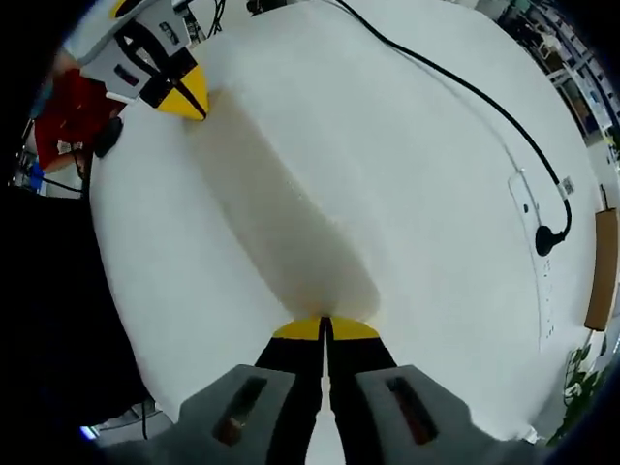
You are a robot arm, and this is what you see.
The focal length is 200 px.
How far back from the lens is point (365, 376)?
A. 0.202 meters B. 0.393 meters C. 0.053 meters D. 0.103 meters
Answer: C. 0.053 meters
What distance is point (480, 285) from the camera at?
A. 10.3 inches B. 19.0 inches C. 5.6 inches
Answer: C. 5.6 inches
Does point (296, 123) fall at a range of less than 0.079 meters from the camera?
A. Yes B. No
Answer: B. No
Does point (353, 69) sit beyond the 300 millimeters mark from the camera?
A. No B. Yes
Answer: A. No
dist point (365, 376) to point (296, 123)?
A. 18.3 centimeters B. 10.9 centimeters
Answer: A. 18.3 centimeters
